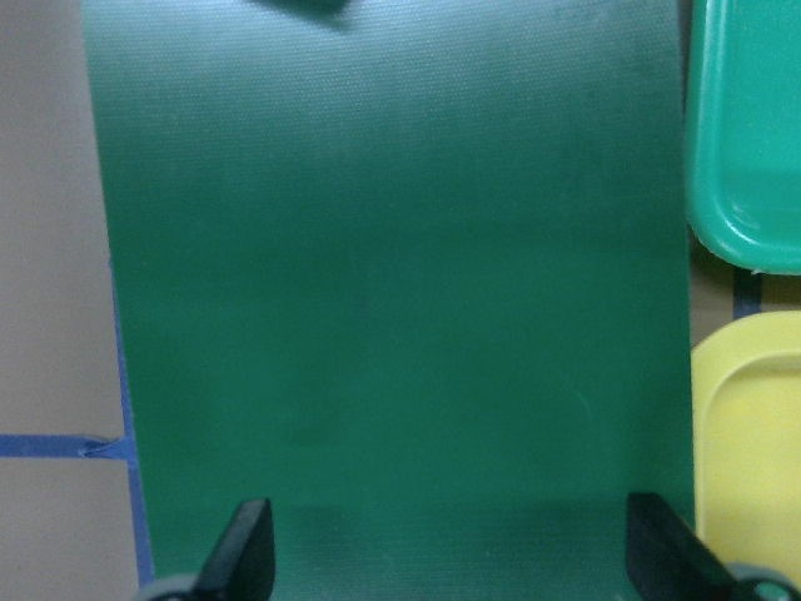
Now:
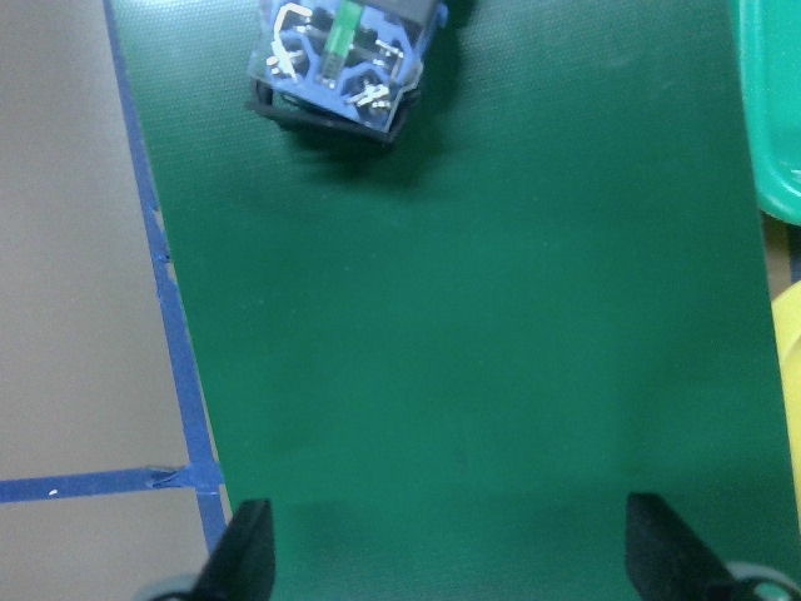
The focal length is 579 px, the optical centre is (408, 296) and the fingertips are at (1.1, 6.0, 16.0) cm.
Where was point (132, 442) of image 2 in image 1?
[68, 409]
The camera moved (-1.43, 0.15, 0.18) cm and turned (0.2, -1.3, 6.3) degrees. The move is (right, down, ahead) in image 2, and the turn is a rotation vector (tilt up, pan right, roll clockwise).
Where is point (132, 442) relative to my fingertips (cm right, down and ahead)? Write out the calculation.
In image 1: (68, 409)
Lens distortion: small
Without the rotation = (68, 409) rotated by (-0.2, 1.3, -6.3) degrees = (99, 445)
Disparity in x = 99 − 132 = -33 px
Pixels from centre = 99 − 408 = -309 px
Depth = (focal length × move right − pixels from centre × move ahead) / disparity = (579 × (-1.43) − (-309) × 0.18) / (-33) = (-827.97 − (-55.62)) / (-33) = -772.35 / (-33) = 23.4 cm
Right of the camera = (x − centre x) × depth / focal length = (132 − 408) × 23.4 / 579 = -11.2 cm
Down from the camera = (y − centre y) × depth / focal length = (442 − 296) × 23.4 / 579 = 5.9 cm
From the fingertips = (right, down, depth) − fingertips = (-11.2, 5.9, 23.4) − (1.1, 6.0, 16.0) = (-12.3, -0.1, 7.4) cm
Would the fingertips close on that exact spot? no
